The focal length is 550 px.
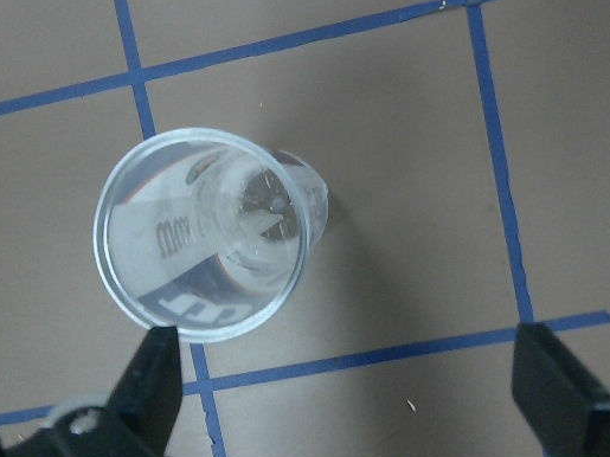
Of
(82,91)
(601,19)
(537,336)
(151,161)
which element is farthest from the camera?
(82,91)

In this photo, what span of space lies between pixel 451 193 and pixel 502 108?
0.225ft

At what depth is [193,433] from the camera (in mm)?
429

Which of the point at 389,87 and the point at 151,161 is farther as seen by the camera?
the point at 389,87

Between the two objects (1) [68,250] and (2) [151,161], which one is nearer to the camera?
(2) [151,161]

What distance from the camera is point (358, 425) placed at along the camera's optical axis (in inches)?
16.39

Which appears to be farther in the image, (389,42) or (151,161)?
(389,42)

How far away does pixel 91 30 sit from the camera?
402 mm

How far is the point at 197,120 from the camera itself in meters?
0.402

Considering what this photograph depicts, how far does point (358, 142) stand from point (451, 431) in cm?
22.1

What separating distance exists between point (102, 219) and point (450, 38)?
10.80 inches

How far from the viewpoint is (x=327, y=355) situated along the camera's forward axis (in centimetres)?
41.3

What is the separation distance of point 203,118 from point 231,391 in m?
0.204

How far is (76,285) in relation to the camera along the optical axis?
424 millimetres

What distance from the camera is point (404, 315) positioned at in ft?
1.327

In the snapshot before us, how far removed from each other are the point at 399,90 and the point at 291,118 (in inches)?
3.11

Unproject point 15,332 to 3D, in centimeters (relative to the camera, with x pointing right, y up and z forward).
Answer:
(-22.4, -8.0, 43.3)

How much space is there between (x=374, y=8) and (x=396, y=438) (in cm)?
31.2

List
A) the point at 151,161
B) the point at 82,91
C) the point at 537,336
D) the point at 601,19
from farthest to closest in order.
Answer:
the point at 82,91
the point at 601,19
the point at 151,161
the point at 537,336

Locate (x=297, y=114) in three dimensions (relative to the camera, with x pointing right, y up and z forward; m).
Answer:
(-0.005, 0.082, 0.396)

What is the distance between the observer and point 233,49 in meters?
0.394

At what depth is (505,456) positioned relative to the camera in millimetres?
409

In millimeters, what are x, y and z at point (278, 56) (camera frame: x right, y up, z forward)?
(-19, 124, 392)
